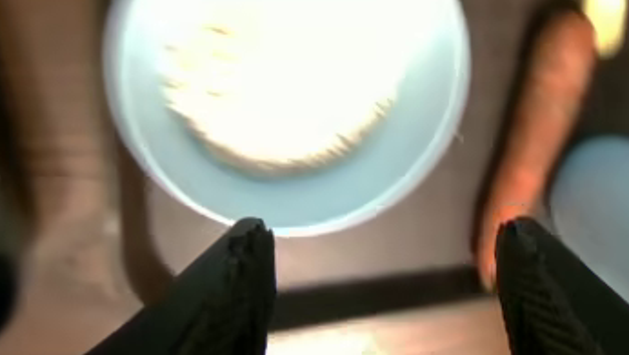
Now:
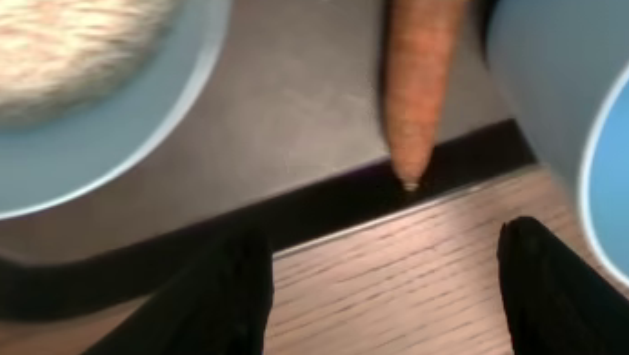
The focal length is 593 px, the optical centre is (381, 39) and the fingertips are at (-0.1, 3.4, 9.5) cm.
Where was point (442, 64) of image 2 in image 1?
[531, 196]
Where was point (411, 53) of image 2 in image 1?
[514, 184]
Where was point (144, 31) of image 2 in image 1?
[359, 136]
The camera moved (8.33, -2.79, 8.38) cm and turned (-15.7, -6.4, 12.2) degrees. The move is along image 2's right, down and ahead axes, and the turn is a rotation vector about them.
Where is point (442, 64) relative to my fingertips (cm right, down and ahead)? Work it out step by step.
Same point in image 1: (531, 196)
Lens distortion: small
Without the rotation = (531, 196) rotated by (15.7, 6.4, -12.2) degrees = (612, -9)
Shift in x = 612 - 442 = 170 px
Pixels from centre = 612 - 381 = 231 px
Depth = (focal length · move right - pixels from centre · move ahead) / shift = (593 · 8.33 - 231 · 8.38) / 170 = (4939.69 - 1935.78) / 170 = 3003.91 / 170 = 17.7 cm
Right of the camera = (x - centre x) · depth / focal length = (442 - 381) · 17.7 / 593 = 1.8 cm
Down from the camera = (y - centre y) · depth / focal length = (64 - 39) · 17.7 / 593 = 0.7 cm
From the fingertips = (right, down, depth) - fingertips = (1.8, 0.7, 17.7) - (-0.1, 3.4, 9.5) = (1.9, -2.7, 8.2) cm
Between the fingers? no
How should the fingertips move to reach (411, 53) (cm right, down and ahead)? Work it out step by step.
Same point in image 1: (514, 184)
Lens distortion: small
Without the rotation = (514, 184) rotated by (15.7, 6.4, -12.2) degrees = (593, -17)
Shift in x = 593 - 411 = 182 px
Pixels from centre = 593 - 381 = 212 px
Depth = (focal length · move right - pixels from centre · move ahead) / shift = (593 · 8.33 - 212 · 8.38) / 182 = (4939.69 - 1776.56) / 182 = 3163.13 / 182 = 17.4 cm
Right of the camera = (x - centre x) · depth / focal length = (411 - 381) · 17.4 / 593 = 0.9 cm
Down from the camera = (y - centre y) · depth / focal length = (53 - 39) · 17.4 / 593 = 0.4 cm
From the fingertips = (right, down, depth) - fingertips = (0.9, 0.4, 17.4) - (-0.1, 3.4, 9.5) = (1.0, -3.0, 7.9) cm
Between the fingers? no
